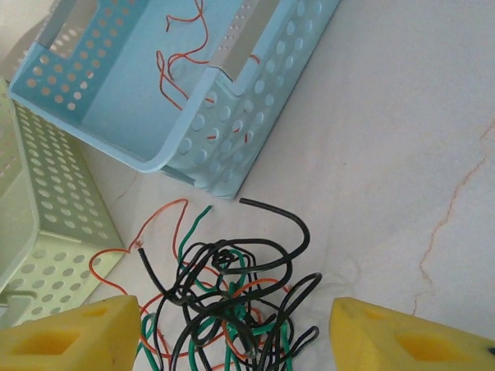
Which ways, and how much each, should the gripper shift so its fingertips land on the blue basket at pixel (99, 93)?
Left by 163 mm; up by 9 mm; forward by 333 mm
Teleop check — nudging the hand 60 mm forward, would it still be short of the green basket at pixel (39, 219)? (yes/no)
Yes
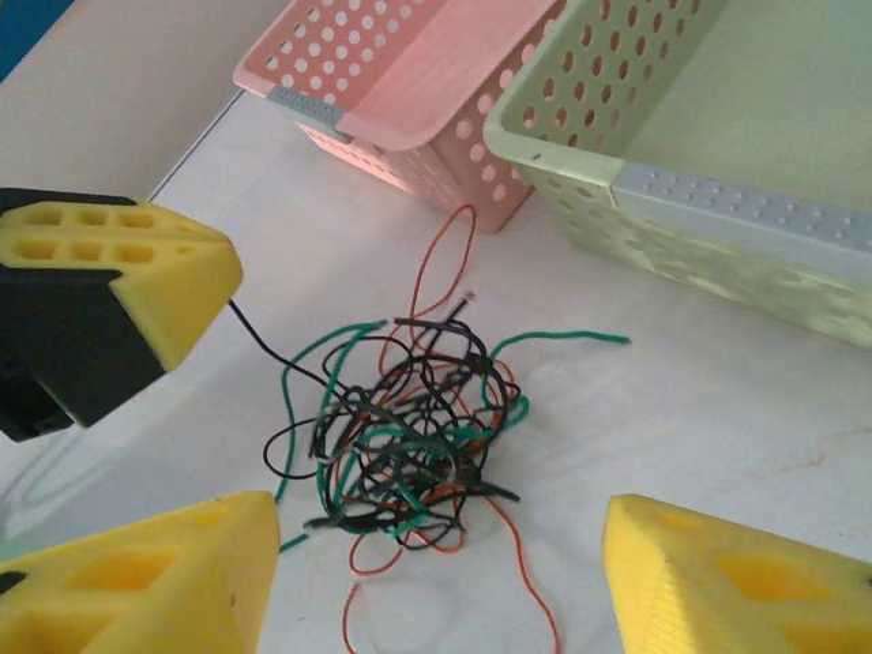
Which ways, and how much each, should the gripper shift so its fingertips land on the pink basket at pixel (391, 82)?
Left by 36 mm; up by 56 mm; forward by 369 mm
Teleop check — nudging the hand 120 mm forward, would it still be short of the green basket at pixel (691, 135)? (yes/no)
Yes
